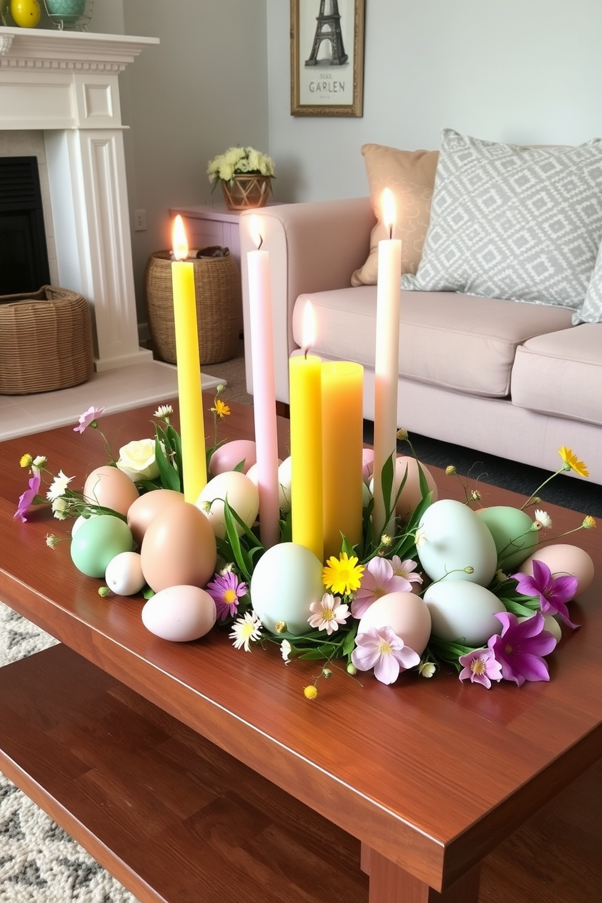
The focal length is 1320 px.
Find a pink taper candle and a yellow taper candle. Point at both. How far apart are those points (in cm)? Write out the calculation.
Pink taper candle: pixel (385, 366), depth ≈ 101.5 cm
Yellow taper candle: pixel (188, 366), depth ≈ 107.4 cm
Offset in the image plane ≈ 15.7 cm
Depth offset = 107.4 − 101.5 = 5.9 cm
Straight-line distance = √(offset in the image plane² + depth offset²) = √(15.7² + 5.9²) = 16.8 cm
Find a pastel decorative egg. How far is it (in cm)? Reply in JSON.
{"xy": [286, 587], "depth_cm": 99.2}
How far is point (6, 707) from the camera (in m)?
1.232
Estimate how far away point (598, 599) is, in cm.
105.9
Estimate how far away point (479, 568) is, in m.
1.012
